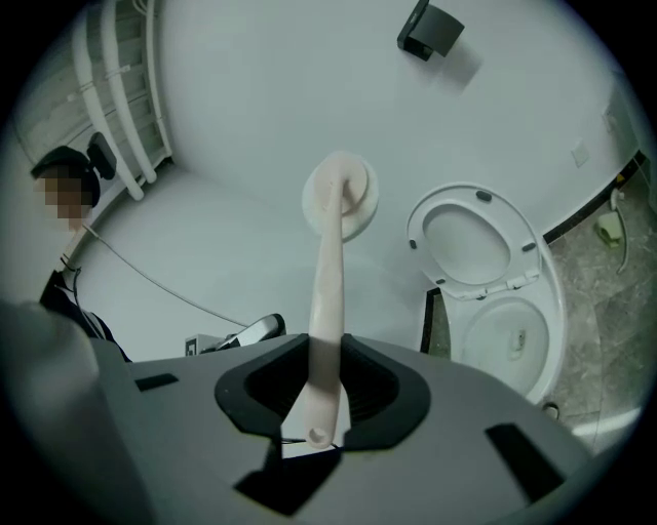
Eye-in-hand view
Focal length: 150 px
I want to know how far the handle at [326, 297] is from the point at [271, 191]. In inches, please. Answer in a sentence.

The distance of the handle at [326, 297] from the point at [271, 191] is about 40.7 inches.

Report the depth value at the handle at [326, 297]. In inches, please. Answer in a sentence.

Along the camera's viewing axis, the handle at [326, 297] is 4.4 inches out.

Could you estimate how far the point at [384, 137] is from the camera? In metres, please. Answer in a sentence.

Relative to the camera, the point at [384, 137] sits at a depth of 0.488 metres.

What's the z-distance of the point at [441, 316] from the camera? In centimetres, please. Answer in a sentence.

The point at [441, 316] appears at a camera distance of 93.8 centimetres.

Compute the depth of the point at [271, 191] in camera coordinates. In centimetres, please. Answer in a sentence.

Seen from the camera, the point at [271, 191] lies at a depth of 94.4 centimetres.

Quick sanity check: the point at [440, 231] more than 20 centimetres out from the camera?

yes

